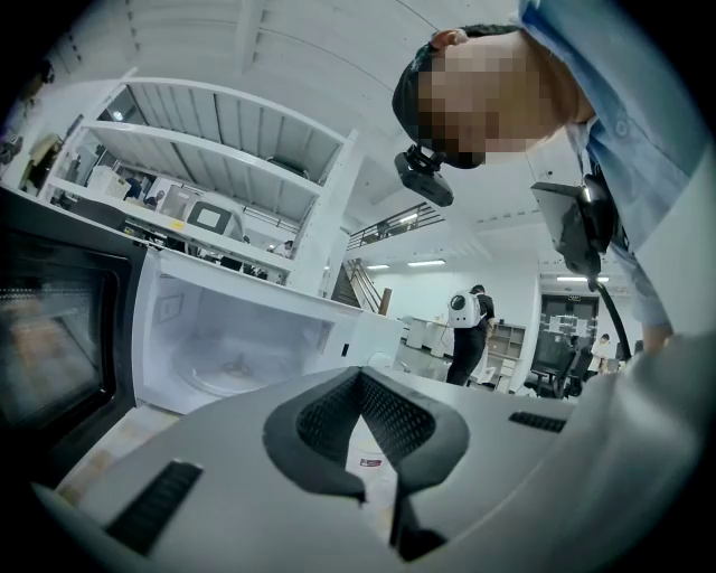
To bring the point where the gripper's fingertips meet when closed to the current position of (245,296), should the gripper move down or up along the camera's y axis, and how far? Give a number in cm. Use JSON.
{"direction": "up", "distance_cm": 4.1}

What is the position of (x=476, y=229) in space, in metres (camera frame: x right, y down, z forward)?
(2.085, -1.003, 2.551)

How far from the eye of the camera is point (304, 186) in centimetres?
75.9

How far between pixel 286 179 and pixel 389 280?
498.0 centimetres

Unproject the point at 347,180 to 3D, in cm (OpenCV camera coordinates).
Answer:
(-9.3, -94.1, 135.4)

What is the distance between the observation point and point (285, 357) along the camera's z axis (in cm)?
45.5

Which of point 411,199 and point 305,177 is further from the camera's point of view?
point 411,199

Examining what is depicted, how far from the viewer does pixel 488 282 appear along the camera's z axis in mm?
3164

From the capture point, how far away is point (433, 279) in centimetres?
429.8

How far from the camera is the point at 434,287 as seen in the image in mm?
4207

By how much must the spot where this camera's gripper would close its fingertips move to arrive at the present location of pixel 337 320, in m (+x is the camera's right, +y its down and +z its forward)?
(-0.042, 0.003, 0.164)

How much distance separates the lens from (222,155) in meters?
0.560

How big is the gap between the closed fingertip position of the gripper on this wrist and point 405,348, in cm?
396.3

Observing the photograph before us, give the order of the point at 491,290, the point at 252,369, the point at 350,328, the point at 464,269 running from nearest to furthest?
the point at 350,328
the point at 252,369
the point at 491,290
the point at 464,269

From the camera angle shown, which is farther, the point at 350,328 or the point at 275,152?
the point at 275,152

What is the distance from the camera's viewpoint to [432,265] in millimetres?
4434

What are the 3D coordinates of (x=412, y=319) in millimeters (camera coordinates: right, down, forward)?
(1426, 864, 4272)

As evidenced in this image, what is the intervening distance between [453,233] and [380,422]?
3744 millimetres

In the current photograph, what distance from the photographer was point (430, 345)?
3705mm

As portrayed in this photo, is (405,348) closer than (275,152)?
No

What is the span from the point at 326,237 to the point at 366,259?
425.6cm

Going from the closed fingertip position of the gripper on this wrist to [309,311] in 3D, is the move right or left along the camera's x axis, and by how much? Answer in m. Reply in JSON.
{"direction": "left", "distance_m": 0.082}

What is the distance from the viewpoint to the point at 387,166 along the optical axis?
5.852 feet

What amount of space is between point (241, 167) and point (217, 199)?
218mm

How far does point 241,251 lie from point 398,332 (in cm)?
71.3

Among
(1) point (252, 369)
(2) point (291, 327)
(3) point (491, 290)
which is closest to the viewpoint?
(1) point (252, 369)

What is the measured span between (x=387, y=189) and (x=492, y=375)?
4.623m
